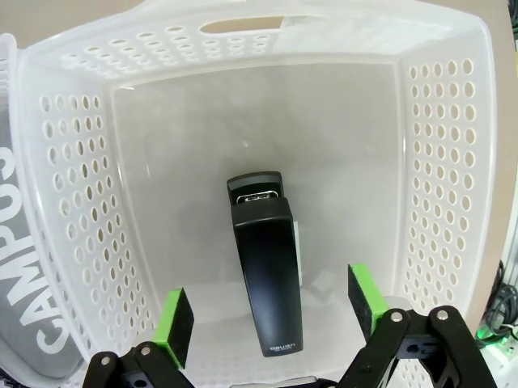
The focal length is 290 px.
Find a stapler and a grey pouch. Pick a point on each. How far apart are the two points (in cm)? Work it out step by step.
Stapler: at (268, 272), depth: about 13.8 cm
Grey pouch: at (20, 275), depth: about 14.4 cm
Offset in the image plane: about 16.3 cm
Depth offset = 14.4 - 13.8 = 0.6 cm
Distance = sqrt(offset in the image plane^2 + depth offset^2) = sqrt(16.3^2 + 0.6^2) = 16.3 cm
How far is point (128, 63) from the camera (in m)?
0.128
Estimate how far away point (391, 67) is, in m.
0.162
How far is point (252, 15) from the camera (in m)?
0.096
